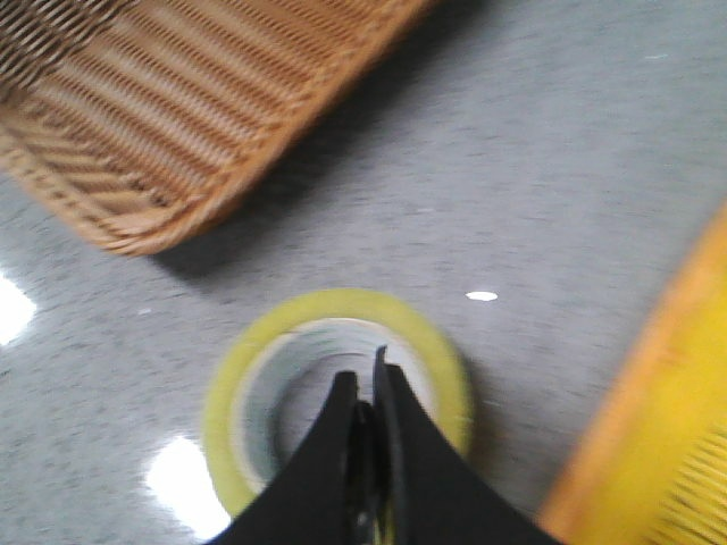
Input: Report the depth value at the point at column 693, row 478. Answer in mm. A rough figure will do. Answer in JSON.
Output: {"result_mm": 240}
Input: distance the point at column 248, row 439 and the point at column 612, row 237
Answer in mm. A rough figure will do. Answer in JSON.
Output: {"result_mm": 215}
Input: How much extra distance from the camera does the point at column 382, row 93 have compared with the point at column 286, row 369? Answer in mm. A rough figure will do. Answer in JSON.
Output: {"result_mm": 84}
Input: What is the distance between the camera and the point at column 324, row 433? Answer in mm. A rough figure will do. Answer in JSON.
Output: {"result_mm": 87}
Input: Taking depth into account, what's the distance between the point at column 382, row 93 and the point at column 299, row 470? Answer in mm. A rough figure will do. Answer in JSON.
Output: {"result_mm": 318}
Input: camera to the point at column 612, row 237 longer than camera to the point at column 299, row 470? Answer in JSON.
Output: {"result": true}
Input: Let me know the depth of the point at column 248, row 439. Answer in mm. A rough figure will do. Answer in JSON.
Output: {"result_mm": 246}
